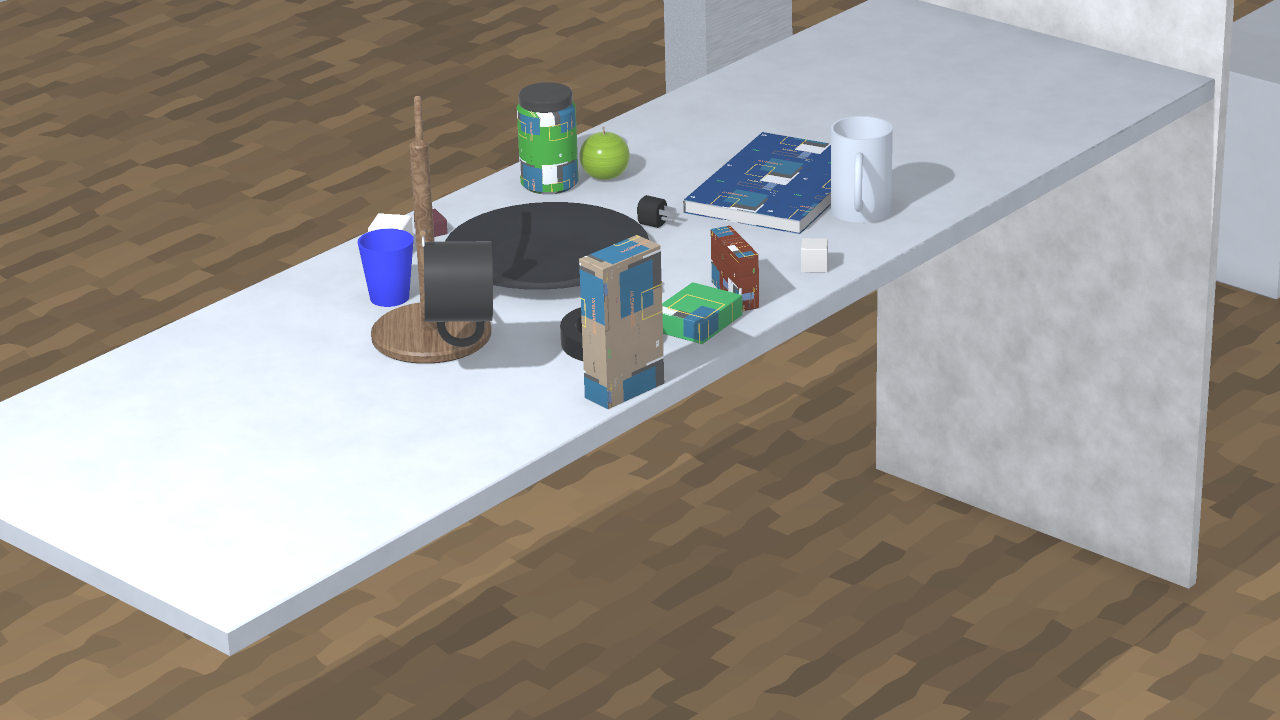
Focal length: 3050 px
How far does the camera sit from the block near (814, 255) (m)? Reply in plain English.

Depth: 3.66 m.

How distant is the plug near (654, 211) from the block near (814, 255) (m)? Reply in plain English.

0.23 m

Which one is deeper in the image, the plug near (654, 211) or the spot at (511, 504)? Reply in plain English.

It would be the spot at (511, 504).

